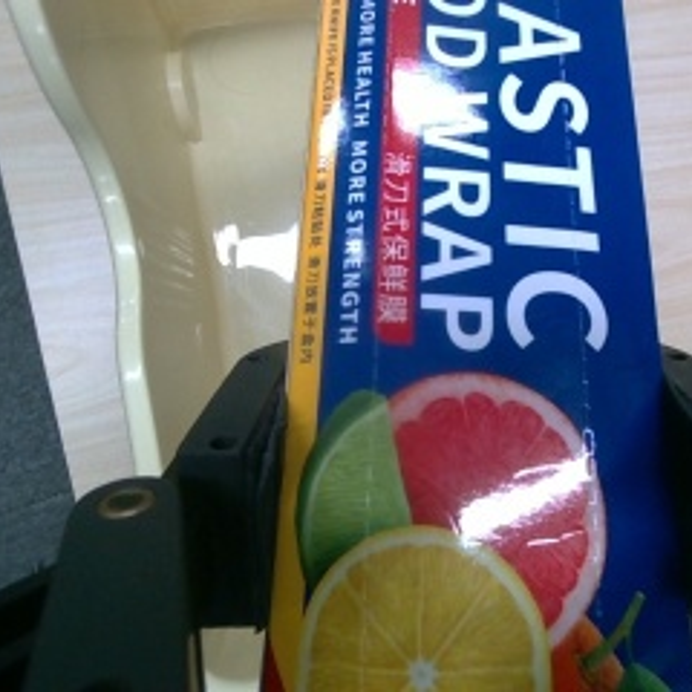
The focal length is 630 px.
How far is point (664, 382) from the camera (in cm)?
8.9
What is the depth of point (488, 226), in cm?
9.3
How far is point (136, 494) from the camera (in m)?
0.068
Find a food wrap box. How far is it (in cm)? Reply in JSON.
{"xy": [477, 555], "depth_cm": 7.5}
